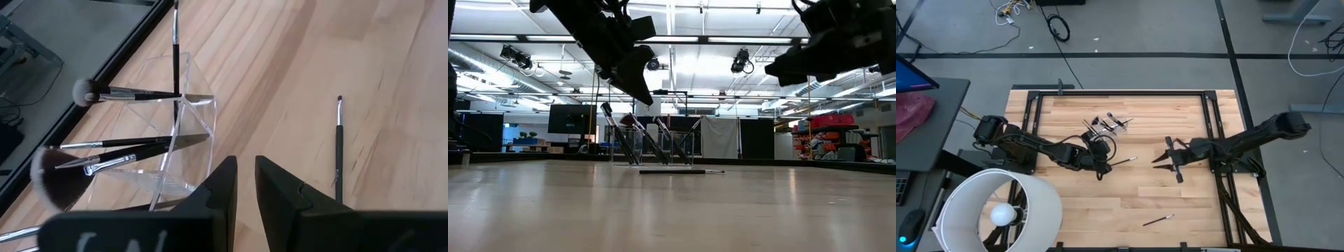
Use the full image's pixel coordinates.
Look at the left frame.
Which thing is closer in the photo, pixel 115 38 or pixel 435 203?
pixel 435 203

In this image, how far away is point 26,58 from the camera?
2475 millimetres

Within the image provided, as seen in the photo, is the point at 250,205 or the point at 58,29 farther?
the point at 58,29

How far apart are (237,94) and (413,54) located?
0.19 metres

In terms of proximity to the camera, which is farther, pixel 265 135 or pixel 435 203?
pixel 265 135

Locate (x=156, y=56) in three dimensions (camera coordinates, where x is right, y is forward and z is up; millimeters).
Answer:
(-116, 376, 120)

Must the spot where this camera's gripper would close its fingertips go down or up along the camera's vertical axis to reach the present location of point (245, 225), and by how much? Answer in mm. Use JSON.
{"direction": "down", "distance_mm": 71}

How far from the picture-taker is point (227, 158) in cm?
10.3

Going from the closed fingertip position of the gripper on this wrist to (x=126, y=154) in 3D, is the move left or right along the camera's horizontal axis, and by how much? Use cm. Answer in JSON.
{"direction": "left", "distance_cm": 9.5}

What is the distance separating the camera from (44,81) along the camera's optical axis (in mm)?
2194

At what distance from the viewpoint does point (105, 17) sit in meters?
2.45

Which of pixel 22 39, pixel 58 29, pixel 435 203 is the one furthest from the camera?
pixel 58 29

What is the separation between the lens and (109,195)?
274 mm

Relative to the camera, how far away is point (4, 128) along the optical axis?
1.79 meters

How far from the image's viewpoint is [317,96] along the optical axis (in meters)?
0.25

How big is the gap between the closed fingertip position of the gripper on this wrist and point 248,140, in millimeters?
140

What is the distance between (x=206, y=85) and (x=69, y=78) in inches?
91.06

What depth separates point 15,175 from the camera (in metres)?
0.32

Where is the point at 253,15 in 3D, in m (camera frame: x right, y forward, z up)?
(0.043, 0.347, 0.174)

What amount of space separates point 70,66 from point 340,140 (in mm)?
2609

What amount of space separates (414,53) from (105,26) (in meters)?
2.74

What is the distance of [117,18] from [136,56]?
243.1 centimetres

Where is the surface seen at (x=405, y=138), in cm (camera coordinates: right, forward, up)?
(16.1, 20.1, -0.9)

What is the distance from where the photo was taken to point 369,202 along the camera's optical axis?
0.19 meters

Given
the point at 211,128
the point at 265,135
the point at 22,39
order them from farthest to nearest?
the point at 22,39
the point at 211,128
the point at 265,135

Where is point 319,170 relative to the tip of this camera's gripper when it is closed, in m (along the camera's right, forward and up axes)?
(0.078, 0.102, -0.020)

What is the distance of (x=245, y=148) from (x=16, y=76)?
3179 millimetres
